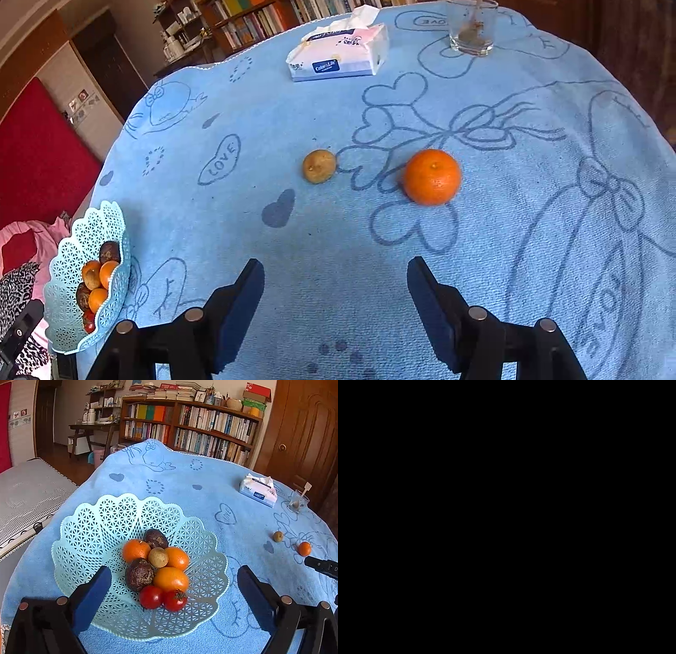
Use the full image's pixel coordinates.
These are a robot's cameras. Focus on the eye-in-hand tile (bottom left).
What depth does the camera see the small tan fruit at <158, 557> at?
Roughly 18.7 centimetres from the viewpoint.

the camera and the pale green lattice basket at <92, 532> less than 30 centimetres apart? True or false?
true

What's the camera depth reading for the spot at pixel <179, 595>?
The camera is 15.3 centimetres from the spot at pixel <179, 595>.

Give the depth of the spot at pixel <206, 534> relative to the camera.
23.8 centimetres.

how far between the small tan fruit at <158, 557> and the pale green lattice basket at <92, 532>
The distance is about 10.4 centimetres.

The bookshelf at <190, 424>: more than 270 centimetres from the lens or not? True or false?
false

